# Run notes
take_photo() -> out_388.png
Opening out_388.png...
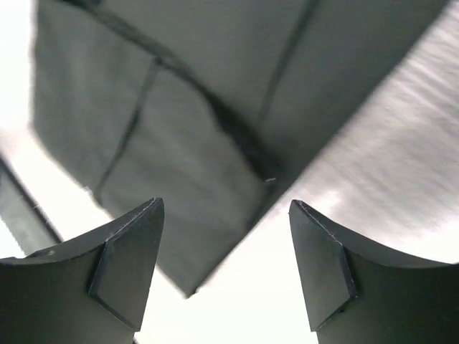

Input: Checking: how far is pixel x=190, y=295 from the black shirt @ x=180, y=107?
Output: The distance is about 0.161 meters.
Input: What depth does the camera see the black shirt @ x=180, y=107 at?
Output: I'd estimate 0.202 meters.
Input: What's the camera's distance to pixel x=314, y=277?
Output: Somewhere near 0.104 meters.
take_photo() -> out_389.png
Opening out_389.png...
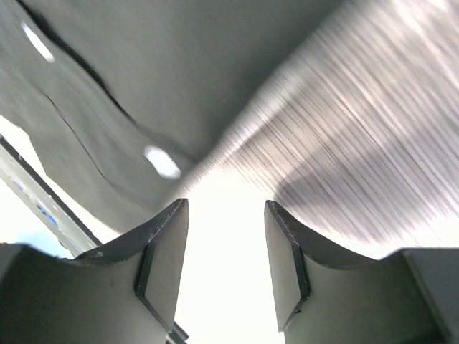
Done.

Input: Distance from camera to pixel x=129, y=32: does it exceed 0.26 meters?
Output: No.
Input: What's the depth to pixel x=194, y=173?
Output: Somewhere near 0.176 meters.
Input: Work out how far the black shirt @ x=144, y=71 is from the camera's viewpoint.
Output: Its depth is about 0.152 meters.
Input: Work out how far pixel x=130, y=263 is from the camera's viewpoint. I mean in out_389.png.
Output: I'd say 0.070 meters.
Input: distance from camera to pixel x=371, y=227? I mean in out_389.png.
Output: That's 0.128 meters.
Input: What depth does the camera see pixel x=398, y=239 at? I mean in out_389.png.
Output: The camera is 0.124 meters from pixel x=398, y=239.
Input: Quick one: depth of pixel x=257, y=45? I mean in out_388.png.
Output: It's 0.177 meters away.
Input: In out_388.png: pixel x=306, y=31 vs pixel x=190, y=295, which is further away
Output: Pixel x=190, y=295, I'd say.
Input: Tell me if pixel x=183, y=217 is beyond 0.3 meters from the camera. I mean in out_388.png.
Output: No.
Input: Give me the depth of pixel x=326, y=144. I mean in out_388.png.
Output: Looks like 0.176 meters.
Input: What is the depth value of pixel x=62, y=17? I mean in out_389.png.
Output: Maybe 0.164 meters.
